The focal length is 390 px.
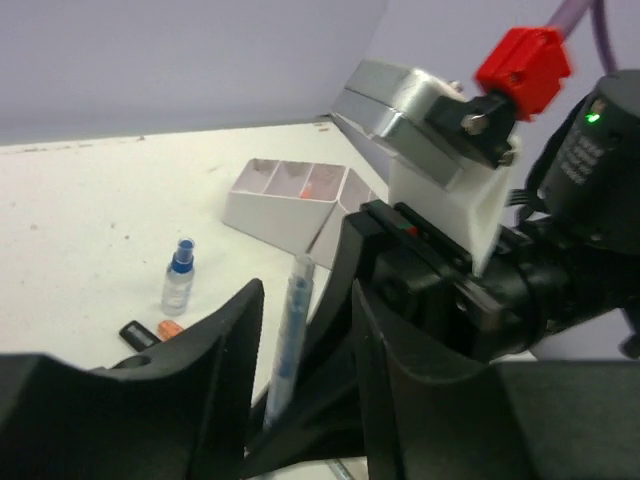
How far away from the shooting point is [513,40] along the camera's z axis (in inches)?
4.06

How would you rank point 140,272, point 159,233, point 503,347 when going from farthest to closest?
point 159,233 > point 140,272 > point 503,347

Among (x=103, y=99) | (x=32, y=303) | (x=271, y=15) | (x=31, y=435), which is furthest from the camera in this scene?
(x=271, y=15)

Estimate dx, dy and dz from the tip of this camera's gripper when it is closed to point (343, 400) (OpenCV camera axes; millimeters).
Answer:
(15, 38, 6)

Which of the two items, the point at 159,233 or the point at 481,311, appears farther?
the point at 159,233

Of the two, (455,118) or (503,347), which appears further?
(503,347)

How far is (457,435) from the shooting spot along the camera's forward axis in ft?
0.145

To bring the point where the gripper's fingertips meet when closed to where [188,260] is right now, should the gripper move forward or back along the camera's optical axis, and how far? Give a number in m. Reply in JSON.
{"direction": "forward", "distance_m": 0.274}

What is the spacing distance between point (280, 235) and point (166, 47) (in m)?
0.353

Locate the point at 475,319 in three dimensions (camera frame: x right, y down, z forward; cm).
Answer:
(4.9, 2.5, 12.8)

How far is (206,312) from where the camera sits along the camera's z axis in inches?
20.16

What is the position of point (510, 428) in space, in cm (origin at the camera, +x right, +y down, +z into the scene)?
(1.5, 1.6, 3.2)

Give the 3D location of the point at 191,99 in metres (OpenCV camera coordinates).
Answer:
(-0.249, -0.266, 0.717)

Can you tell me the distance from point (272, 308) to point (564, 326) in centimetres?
42.4

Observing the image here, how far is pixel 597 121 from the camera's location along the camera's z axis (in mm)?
141

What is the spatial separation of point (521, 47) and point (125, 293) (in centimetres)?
50.3

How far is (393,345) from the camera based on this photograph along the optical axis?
0.085 m

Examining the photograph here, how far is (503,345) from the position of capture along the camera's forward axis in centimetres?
15.8

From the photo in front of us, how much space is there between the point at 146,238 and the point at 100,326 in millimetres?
142

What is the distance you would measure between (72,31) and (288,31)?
356 mm

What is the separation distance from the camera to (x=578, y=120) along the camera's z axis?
151 mm

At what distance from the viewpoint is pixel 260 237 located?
61.7 cm

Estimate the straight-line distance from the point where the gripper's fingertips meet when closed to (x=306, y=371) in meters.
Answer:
0.042

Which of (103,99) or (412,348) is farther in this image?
(103,99)

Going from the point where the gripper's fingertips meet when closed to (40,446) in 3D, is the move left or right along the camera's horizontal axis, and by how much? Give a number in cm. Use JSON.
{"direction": "left", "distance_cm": 1.8}

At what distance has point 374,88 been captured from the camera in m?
0.124

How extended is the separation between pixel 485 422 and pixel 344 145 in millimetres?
890
